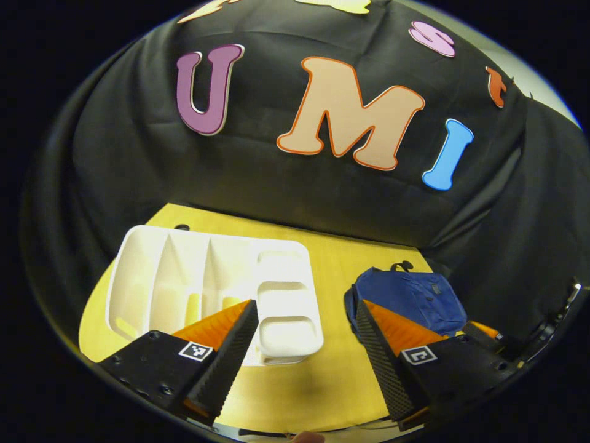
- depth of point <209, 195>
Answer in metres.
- The depth is 0.568 metres.
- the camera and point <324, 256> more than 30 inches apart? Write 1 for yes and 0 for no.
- 0
